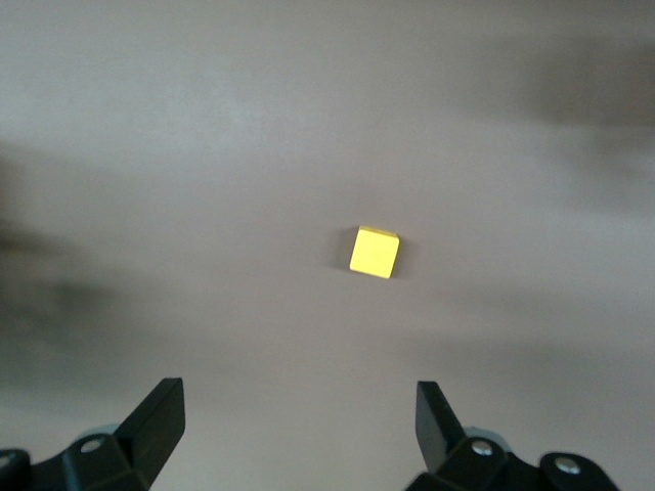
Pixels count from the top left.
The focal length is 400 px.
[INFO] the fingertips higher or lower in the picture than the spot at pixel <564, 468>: Higher.
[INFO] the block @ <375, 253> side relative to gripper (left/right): Right.
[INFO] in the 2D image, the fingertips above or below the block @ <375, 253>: Below.
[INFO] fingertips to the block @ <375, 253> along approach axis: 309 mm.
